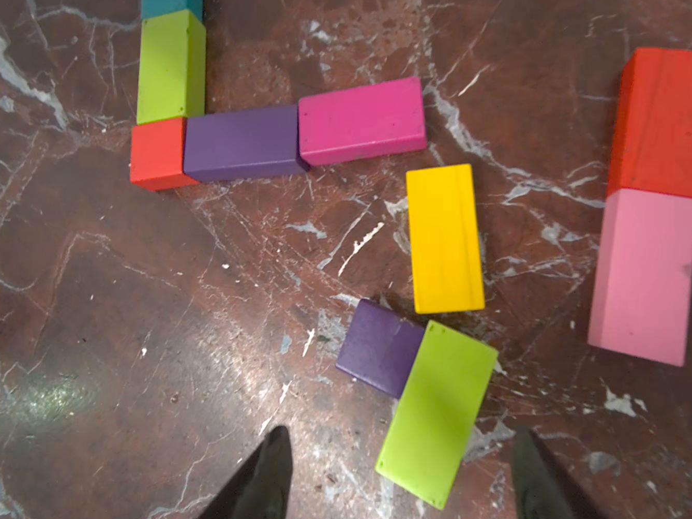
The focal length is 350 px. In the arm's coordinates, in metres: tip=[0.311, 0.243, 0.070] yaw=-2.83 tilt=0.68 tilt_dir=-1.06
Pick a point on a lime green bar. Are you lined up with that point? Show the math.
Lime green bar: at (439, 404)
Going straight down, the gripper lands at: (419, 400)
Gap right in the image ≈ 0.008 m
Gap up in the image ≈ -0.001 m
Image right, in the arm's axes = (cos(yaw), sin(yaw)) = (cos(-2.83), sin(-2.83)) = (-0.952, -0.307)
Image up, in the arm's axes = (-sin(yaw), cos(yaw)) = (0.307, -0.952)
Move = gap right × image right + gap up × image up = 0.008 × (-0.952, -0.307) + (-0.001) × (0.307, -0.952) = (-0.008, -0.002) m
Target = tip + move = (0.311, 0.243) + (-0.008, -0.002) = (0.303, 0.241) m
Distance to move = √((-0.008)² + (-0.002)²) = 0.008 m
Lined up (within 0.02 m)? 0.008 < 0.02, so yes
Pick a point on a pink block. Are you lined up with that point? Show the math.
Pink block: at (639, 315)
Going straight down, the gripper lands at: (419, 400)
Gap right in the image ≈ 0.084 m
Gap up in the image ≈ 0.032 m
Image right, in the arm's axes = (cos(yaw), sin(yaw)) = (cos(-2.83), sin(-2.83)) = (-0.952, -0.307)
Image up, in the arm's axes = (-sin(yaw), cos(yaw)) = (0.307, -0.952)
Move = gap right × image right + gap up × image up = 0.084 × (-0.952, -0.307) + 0.032 × (0.307, -0.952) = (-0.070, -0.056) m
Target = tip + move = (0.311, 0.243) + (-0.070, -0.056) = (0.241, 0.187) m
Distance to move = √((-0.070)² + (-0.056)²) = 0.090 m
Lined up (within 0.02 m)? 0.090 ≥ 0.02, so no
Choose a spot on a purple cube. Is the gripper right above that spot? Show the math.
Purple cube: at (384, 337)
Going straight down, the gripper lands at: (419, 400)
Gap right in the image ≈ -0.015 m
Gap up in the image ≈ 0.023 m
Image right, in the arm's axes = (cos(yaw), sin(yaw)) = (cos(-2.83), sin(-2.83)) = (-0.952, -0.307)
Image up, in the arm's axes = (-sin(yaw), cos(yaw)) = (0.307, -0.952)
Move = gap right × image right + gap up × image up = -0.015 × (-0.952, -0.307) + 0.023 × (0.307, -0.952) = (0.021, -0.017) m
Target = tip + move = (0.311, 0.243) + (0.021, -0.017) = (0.332, 0.226) m
Distance to move = √(0.021² + (-0.017)²) = 0.027 m
Lined up (within 0.02 m)? 0.027 ≥ 0.02, so no
